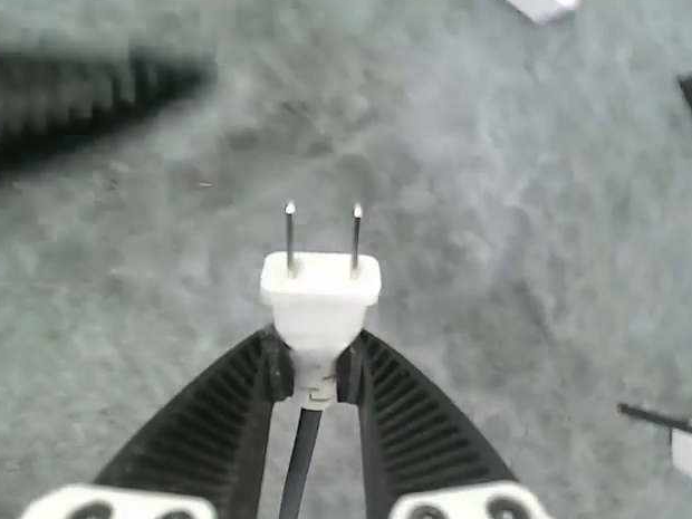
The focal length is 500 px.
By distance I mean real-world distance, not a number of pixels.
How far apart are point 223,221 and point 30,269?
2.72 inches

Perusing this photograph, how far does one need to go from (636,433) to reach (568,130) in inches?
5.60

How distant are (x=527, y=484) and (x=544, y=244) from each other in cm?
10.8

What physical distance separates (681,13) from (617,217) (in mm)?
85

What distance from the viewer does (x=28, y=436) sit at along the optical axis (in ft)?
0.625

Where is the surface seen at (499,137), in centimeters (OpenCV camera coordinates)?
(6.0, -4.8, 19.8)

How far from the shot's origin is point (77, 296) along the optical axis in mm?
185

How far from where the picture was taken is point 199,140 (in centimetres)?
18.2

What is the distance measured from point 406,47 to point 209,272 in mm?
112

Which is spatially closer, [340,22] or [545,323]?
[340,22]

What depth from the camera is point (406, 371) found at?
114 millimetres

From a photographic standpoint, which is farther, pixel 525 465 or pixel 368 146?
pixel 525 465

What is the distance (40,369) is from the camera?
0.187 m

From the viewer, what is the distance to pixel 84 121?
0.176m

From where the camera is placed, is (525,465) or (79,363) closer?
(79,363)

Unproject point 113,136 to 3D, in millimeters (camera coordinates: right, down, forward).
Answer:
(-81, -43, 178)

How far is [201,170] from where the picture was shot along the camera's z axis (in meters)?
0.184

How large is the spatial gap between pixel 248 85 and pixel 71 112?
6.0 cm

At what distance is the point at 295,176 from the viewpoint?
0.189 meters

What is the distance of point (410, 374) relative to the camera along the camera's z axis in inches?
4.43

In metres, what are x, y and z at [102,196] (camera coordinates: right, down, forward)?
(-0.086, -0.022, 0.181)
